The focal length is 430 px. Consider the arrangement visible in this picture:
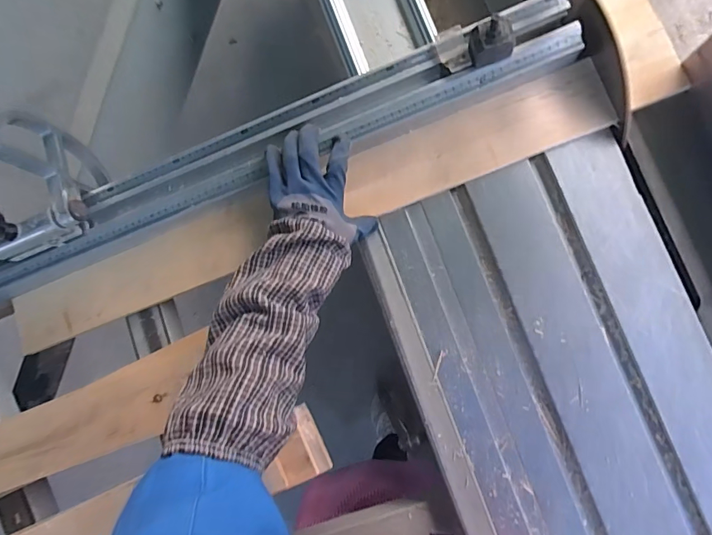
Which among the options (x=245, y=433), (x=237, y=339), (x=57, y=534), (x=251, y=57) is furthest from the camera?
(x=251, y=57)

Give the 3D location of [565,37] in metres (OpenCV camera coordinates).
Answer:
(0.248, -0.271, 0.500)

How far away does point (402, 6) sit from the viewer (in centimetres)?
68.7

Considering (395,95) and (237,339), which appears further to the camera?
(395,95)

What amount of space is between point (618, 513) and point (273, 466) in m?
0.418

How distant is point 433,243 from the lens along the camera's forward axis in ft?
1.847

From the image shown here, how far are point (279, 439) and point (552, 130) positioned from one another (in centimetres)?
48.2

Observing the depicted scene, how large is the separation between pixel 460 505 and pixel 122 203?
59.1cm

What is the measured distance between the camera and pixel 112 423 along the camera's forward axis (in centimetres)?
55.0

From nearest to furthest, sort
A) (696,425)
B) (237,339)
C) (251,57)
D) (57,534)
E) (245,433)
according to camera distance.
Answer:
(245,433) → (237,339) → (696,425) → (57,534) → (251,57)

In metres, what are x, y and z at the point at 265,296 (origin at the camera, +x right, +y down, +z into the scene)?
(-0.090, 0.029, 0.424)

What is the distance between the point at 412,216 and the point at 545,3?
29.4 cm

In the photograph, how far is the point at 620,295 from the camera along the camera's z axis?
52.5 cm

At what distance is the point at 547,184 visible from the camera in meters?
0.551

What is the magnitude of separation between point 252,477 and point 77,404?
14.11 inches

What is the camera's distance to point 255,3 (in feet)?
4.909

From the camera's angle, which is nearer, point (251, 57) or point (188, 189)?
point (188, 189)

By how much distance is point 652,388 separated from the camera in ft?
1.680

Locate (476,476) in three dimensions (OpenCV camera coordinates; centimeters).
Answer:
(15.2, 26.3, 53.6)

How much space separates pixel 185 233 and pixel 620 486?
0.635m

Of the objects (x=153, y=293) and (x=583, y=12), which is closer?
(x=583, y=12)

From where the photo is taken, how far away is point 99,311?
2.000ft

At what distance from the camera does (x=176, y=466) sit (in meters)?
0.336
